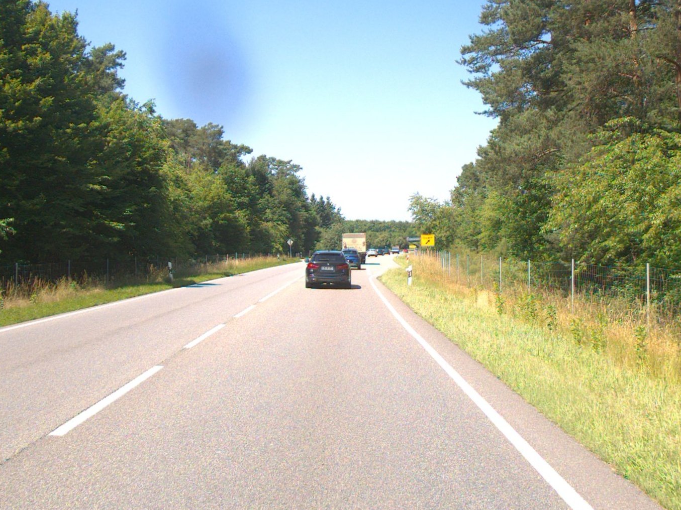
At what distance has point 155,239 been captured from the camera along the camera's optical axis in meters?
52.5

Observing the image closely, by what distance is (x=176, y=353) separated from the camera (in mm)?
11948

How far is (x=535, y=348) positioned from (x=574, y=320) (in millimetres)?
1570

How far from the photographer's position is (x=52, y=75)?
98.7 feet

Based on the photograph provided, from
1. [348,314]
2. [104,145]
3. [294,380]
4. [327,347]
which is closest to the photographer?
[294,380]

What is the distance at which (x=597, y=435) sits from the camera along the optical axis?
260 inches

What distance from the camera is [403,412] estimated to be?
783 centimetres

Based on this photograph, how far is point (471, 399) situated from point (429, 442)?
2079mm

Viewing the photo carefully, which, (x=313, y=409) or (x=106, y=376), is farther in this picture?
(x=106, y=376)

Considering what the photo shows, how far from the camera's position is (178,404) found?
26.6 ft

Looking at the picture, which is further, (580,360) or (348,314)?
(348,314)

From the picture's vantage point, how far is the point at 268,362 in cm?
1122

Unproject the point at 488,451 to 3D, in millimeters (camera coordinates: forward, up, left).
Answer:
(6348, -1471, -1158)

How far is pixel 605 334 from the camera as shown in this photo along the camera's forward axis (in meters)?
12.0

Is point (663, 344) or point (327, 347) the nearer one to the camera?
point (663, 344)

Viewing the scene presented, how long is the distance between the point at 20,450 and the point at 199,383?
3233mm

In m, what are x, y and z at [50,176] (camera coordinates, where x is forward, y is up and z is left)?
(31.76, 2.90, 11.26)

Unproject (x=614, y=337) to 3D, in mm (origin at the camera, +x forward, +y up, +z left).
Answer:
(11511, -1115, -3915)

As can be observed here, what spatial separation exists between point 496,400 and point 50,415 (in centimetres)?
443

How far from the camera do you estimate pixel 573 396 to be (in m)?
7.78

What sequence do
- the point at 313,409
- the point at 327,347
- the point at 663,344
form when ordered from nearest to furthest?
the point at 313,409, the point at 663,344, the point at 327,347

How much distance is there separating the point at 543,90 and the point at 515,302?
2218cm

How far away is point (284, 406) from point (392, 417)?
1.13 meters
